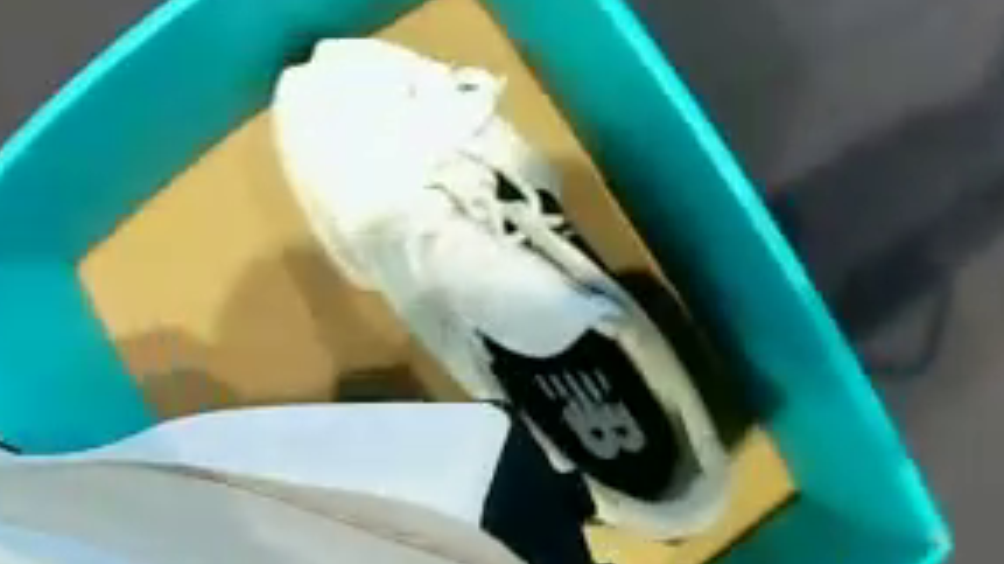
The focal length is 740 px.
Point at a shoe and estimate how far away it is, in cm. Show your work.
Pixel: (428, 201)
Endpoints: (424, 344), (581, 240)
Size in the image = √((581 - 424)² + (344 - 240)²) = 188 px
Actual size ≈ 7.7 cm
Distance from the camera = focal length · actual size / size in the image = 740 · 7.7 / 188 = 30.3 cm
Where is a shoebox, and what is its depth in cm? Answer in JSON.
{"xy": [124, 271], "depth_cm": 34.3}
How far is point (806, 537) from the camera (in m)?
0.377
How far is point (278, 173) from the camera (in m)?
0.357
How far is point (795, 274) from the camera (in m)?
0.271
